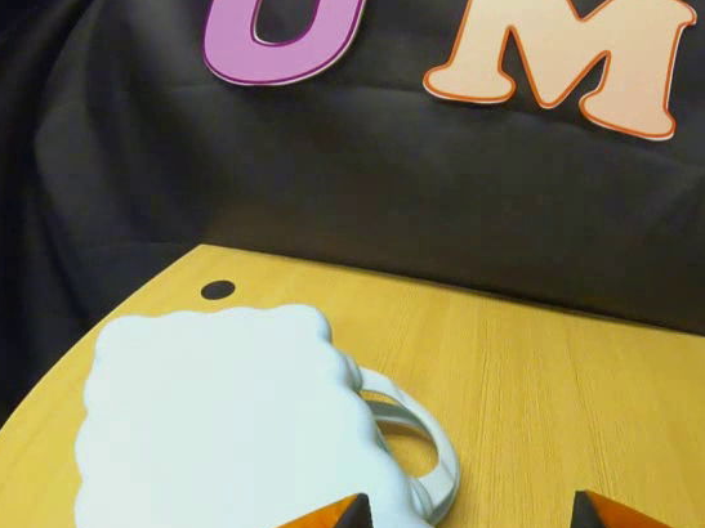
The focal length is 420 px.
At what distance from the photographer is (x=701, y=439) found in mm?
321

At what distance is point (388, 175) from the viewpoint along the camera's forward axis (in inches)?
22.27

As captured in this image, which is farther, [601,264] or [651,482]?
[601,264]

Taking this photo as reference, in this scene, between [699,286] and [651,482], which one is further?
[699,286]

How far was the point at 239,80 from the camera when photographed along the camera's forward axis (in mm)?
532

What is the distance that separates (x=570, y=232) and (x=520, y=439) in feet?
1.088

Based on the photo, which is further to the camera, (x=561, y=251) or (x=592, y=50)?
(x=561, y=251)

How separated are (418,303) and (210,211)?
0.407 m

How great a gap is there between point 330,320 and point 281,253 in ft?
0.682

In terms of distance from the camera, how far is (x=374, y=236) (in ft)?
2.061

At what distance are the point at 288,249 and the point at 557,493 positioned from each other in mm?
570

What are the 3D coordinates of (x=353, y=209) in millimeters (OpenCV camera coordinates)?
(-1, -92, 614)

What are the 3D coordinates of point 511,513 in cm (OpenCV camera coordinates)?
(12.2, 23.9, 26.9)

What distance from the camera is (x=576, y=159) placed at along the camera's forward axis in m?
0.458

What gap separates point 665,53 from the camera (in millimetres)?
330

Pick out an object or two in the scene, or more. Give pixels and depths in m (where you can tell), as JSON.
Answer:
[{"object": "wooden table", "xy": [558, 406], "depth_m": 0.395}, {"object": "suitcase", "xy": [242, 451]}]

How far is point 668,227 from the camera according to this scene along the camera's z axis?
44.9 cm

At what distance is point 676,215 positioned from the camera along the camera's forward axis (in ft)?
1.435
